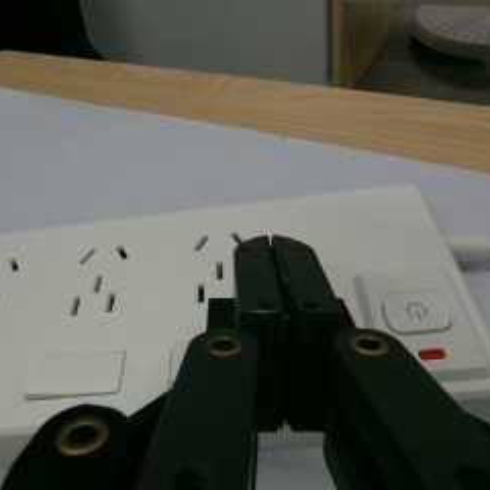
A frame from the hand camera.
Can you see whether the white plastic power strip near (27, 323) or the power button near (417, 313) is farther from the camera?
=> the white plastic power strip
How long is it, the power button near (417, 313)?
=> roughly 18 millimetres
